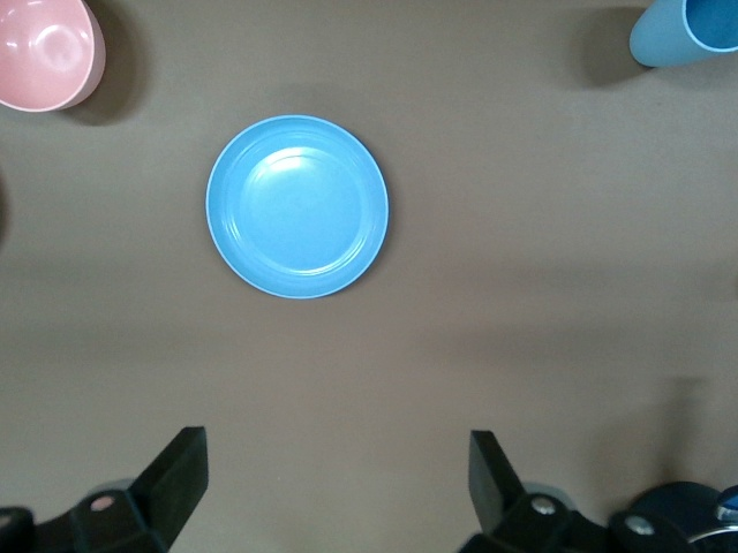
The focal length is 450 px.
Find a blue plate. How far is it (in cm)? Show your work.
Position in the image: (298, 206)
Edge pixels: (205, 207), (389, 207)
Apparent size = 389 - 205 = 184 px
True size ≈ 20.2 cm
Depth = focal length × true size / apparent size = 450 × 20.2 / 184 = 49.4 cm
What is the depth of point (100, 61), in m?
0.446
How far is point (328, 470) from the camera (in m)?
0.585
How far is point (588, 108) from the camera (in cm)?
47.8
